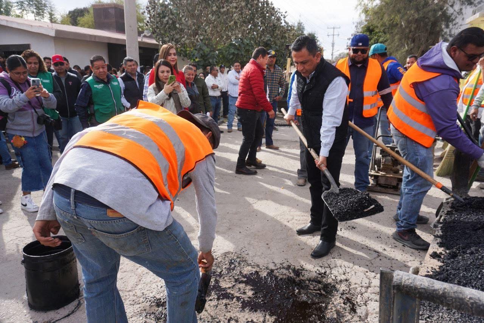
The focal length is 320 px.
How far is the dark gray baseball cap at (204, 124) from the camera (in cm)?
197.0
